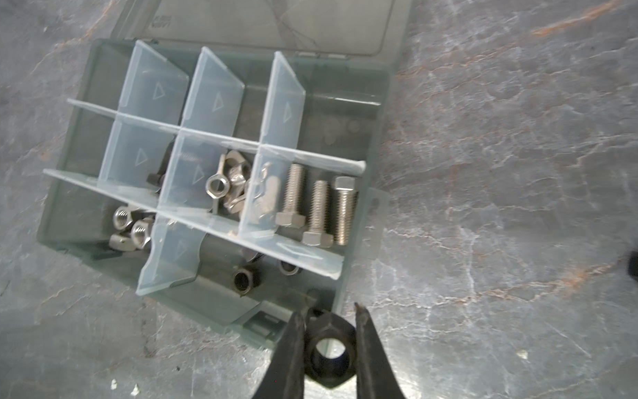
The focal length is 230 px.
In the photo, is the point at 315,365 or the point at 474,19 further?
the point at 474,19

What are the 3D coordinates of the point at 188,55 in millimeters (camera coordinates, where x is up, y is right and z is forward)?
(123, -118, 214)

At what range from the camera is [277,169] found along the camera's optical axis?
187 mm

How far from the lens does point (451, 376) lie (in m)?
0.167

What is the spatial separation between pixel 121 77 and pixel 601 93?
427 mm

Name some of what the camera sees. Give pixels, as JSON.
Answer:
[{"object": "black hex nut", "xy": [328, 347]}]

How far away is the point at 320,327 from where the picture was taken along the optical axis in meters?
0.086

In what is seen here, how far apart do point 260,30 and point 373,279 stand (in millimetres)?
251

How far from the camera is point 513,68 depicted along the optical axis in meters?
0.168

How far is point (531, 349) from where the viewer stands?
154mm

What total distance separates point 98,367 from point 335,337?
32.8 centimetres

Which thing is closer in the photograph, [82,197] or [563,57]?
[563,57]

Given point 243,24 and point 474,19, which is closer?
point 474,19

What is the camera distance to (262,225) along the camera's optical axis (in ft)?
0.603

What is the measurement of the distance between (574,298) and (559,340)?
28 millimetres

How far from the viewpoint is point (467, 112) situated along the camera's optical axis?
175 millimetres

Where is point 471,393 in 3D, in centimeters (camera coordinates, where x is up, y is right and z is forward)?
(-12.7, 10.7, 16.3)

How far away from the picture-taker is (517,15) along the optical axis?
169 mm
